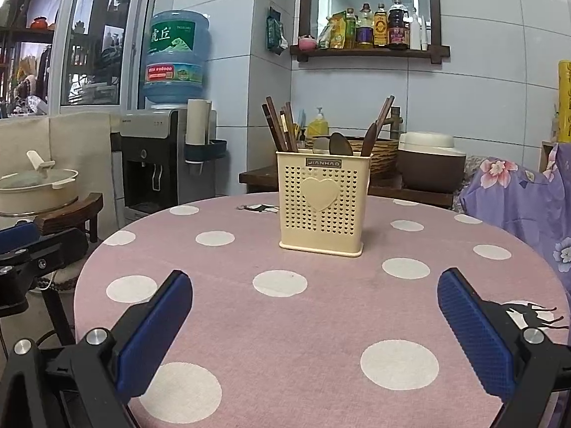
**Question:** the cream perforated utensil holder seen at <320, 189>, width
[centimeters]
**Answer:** 13.1

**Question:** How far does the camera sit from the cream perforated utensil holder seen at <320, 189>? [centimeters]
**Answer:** 45.3

